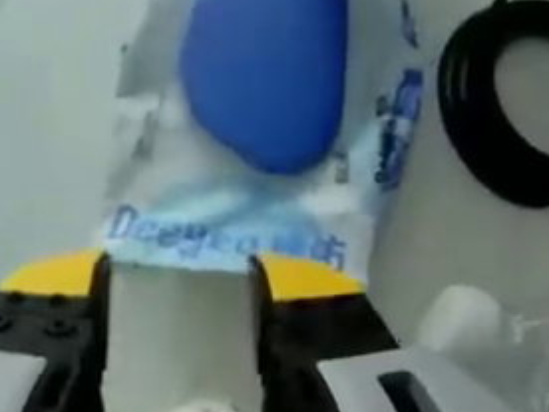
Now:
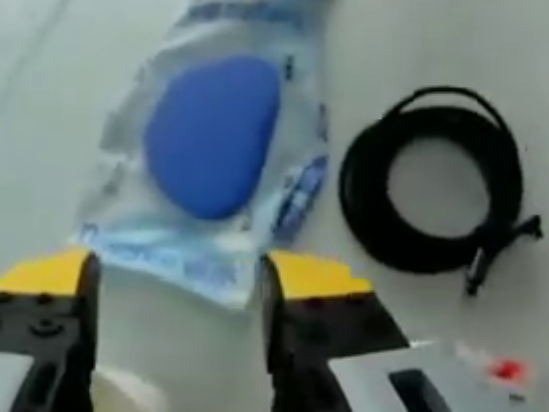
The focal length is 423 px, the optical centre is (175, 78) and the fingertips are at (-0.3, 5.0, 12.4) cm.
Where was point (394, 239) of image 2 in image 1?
[512, 167]
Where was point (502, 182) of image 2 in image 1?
out of view
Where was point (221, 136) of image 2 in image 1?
[282, 56]
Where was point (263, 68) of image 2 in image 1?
out of view
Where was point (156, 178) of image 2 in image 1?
[203, 123]
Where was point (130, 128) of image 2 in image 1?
[156, 60]
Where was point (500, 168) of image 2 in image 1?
out of view
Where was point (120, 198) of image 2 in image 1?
[157, 162]
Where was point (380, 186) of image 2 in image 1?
[489, 102]
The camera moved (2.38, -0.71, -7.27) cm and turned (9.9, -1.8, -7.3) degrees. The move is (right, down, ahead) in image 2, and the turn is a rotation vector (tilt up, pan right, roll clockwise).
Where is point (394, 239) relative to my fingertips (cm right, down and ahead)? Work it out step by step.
Same point in image 1: (512, 167)
Lens distortion: too large to triangulate
Estimated depth ≈ 19.0 cm
Right of the camera ≈ 11.6 cm
Down from the camera ≈ 8.5 cm
Offset = (right, down, depth) - fingertips = (11.6, 8.5, 19.0) - (-0.3, 5.0, 12.4) = (11.9, 3.5, 6.6) cm
If I closed now, would that point be between the fingertips? no
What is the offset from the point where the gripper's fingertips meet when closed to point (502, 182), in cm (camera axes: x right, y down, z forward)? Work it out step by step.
Same point in image 1: out of view, so can't triangulate
Estimated depth ≈ 18.2 cm
Right of the camera ≈ 18.6 cm
Down from the camera ≈ 5.9 cm
Offset = (right, down, depth) - fingertips = (18.6, 5.9, 18.2) - (-0.3, 5.0, 12.4) = (18.9, 0.9, 5.8) cm
If I closed now, would that point be between the fingertips? no
